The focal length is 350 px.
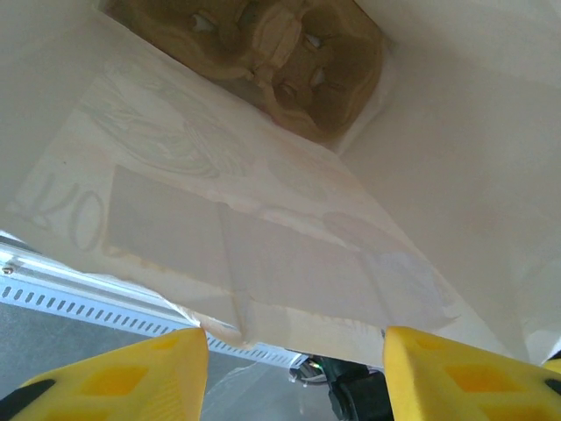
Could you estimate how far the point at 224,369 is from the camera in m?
0.557

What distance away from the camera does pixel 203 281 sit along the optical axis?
104 mm

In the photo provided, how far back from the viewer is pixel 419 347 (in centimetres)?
7.3

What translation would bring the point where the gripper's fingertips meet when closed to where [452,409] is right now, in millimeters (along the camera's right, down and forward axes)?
(25, -4, -40)

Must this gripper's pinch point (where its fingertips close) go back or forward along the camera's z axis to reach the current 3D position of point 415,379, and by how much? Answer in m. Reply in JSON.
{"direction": "back", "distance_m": 0.029}

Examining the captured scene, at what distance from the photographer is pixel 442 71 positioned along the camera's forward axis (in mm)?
247

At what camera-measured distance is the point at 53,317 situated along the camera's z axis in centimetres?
40.8

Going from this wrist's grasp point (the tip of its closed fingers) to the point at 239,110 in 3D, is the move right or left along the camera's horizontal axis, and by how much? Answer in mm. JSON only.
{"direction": "left", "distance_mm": 34}

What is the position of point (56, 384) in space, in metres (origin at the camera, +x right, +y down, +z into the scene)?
(-0.041, 0.031, 0.061)

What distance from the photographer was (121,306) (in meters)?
0.425

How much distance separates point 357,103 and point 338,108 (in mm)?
17

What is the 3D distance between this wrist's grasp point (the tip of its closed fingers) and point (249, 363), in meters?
0.524

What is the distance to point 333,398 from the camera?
1.679 feet

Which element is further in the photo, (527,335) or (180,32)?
(180,32)

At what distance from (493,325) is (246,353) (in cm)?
45.2

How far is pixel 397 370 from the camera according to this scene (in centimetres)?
7.3

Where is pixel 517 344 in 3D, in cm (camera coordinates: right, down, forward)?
(10.5, 6.0, 15.3)

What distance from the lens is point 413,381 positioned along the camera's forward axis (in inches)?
2.51

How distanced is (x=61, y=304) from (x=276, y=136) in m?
0.337

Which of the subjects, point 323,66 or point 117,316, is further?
point 117,316

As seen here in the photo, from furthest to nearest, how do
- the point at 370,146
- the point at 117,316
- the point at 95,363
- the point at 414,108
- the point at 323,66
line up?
the point at 117,316, the point at 323,66, the point at 370,146, the point at 414,108, the point at 95,363

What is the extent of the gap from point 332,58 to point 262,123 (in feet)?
0.325

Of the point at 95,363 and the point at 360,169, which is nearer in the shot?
the point at 95,363

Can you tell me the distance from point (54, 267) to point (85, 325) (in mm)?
102

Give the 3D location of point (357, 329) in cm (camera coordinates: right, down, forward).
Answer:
(2.8, 4.5, 13.1)

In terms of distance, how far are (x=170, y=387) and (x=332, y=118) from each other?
0.881 feet

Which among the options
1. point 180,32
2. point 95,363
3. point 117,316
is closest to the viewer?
point 95,363
